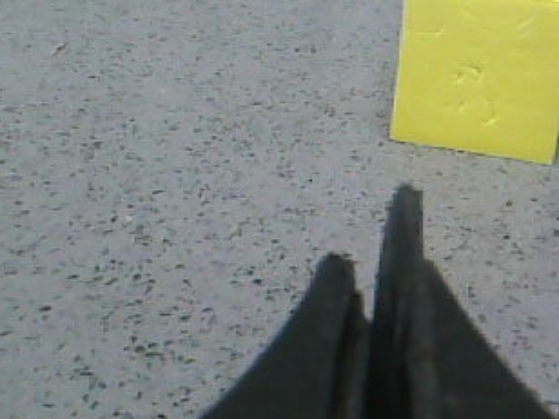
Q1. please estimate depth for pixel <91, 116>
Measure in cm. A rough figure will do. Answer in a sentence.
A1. Looking through the camera, pixel <91, 116> is about 33 centimetres away.

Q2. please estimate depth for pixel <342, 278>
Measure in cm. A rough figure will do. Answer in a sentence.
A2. Looking through the camera, pixel <342, 278> is about 12 centimetres away.

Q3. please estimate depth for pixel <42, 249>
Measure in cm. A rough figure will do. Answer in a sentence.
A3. Looking through the camera, pixel <42, 249> is about 26 centimetres away.

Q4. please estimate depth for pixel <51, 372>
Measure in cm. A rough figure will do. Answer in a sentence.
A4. Looking through the camera, pixel <51, 372> is about 22 centimetres away.

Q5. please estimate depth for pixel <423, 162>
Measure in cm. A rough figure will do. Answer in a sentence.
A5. Looking through the camera, pixel <423, 162> is about 31 centimetres away.

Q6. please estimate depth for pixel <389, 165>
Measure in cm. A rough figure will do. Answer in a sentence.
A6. Looking through the camera, pixel <389, 165> is about 31 centimetres away.

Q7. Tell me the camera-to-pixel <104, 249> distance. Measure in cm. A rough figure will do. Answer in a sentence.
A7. Measured from the camera, pixel <104, 249> is 26 centimetres away.

